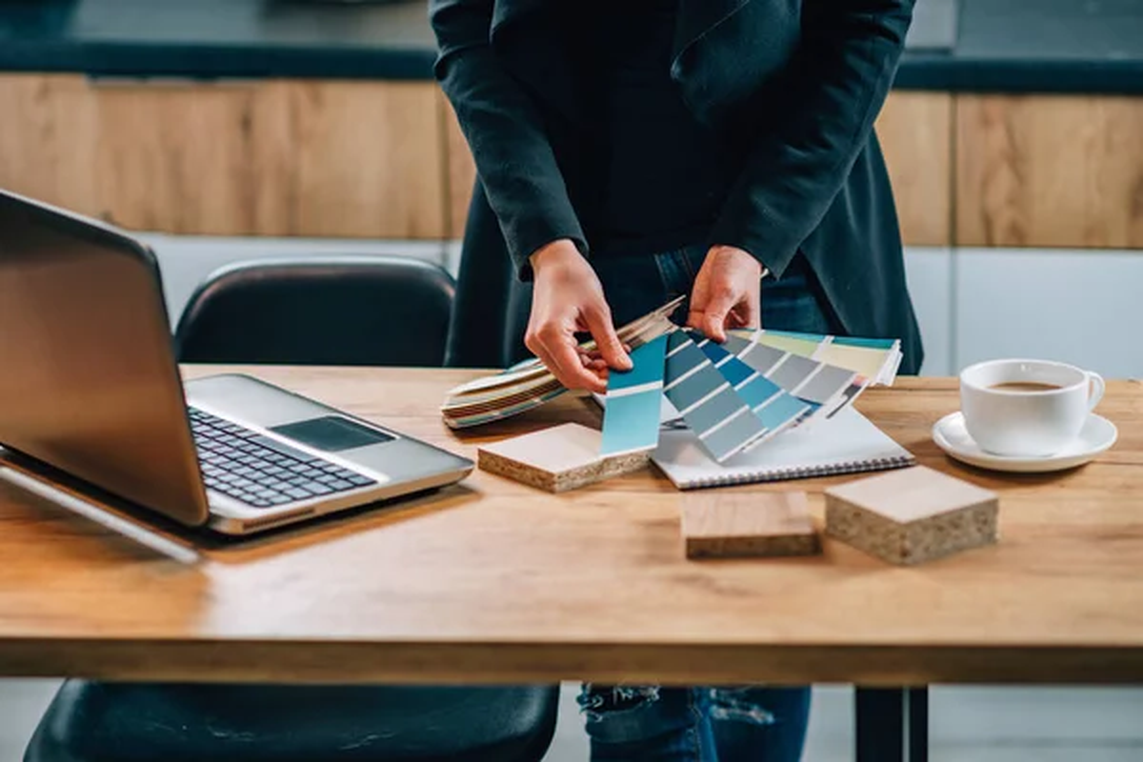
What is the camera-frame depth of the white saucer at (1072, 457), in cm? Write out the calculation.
Edge pixels: (932, 436), (1116, 440)
True span across the line of sight ≈ 14.6 cm
Apparent span = √((1116 - 932)² + (440 - 436)²) = 184 px
Focal length ≈ 2690 px
Depth = focal length × true span / apparent span = 2690 × 14.6 / 184 = 213.4 cm
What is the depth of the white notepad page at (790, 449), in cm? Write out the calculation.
Edge pixels: (654, 462), (889, 436)
True span across the line of sight ≈ 18.7 cm
Apparent span = √((889 - 654)² + (462 - 436)²) = 236 px
Depth = focal length × true span / apparent span = 2690 × 18.7 / 236 = 213.1 cm
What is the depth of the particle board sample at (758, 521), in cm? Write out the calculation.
Edge pixels: (681, 527), (816, 524)
True span across the line of sight ≈ 9.8 cm
Apparent span = √((816 - 681)² + (527 - 524)²) = 135 px
Depth = focal length × true span / apparent span = 2690 × 9.8 / 135 = 195.3 cm
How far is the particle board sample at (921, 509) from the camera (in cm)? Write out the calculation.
Edge pixels: (830, 536), (996, 495)
True span across the line of sight ≈ 12.4 cm
Apparent span = √((996 - 830)² + (536 - 495)²) = 171 px
Depth = focal length × true span / apparent span = 2690 × 12.4 / 171 = 195.1 cm
